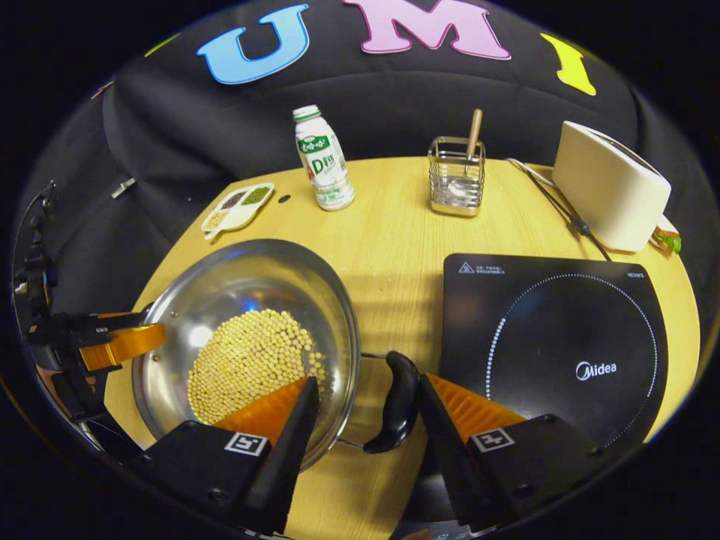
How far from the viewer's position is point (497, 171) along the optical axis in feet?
1.354

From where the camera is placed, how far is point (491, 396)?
127mm

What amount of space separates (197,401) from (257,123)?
737 mm

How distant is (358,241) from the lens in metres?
0.340

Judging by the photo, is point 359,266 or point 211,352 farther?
point 359,266

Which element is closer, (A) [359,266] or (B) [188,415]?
(B) [188,415]

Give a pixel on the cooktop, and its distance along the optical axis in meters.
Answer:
(559, 338), 0.138 meters

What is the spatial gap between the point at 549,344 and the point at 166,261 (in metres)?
0.698

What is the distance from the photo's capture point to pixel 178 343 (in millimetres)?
218

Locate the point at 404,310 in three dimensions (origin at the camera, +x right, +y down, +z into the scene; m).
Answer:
(0.048, 0.048, 0.250)

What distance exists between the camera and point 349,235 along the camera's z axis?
1.158ft

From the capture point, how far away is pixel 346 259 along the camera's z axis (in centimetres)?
32.1

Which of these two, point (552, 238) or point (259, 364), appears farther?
point (552, 238)

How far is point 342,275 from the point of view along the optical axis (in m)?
0.303

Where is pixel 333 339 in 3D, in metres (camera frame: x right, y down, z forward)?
(-0.023, 0.066, 0.195)

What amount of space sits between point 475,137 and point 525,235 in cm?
19.2

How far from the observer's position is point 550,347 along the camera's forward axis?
136 mm

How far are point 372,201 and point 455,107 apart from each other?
0.407m
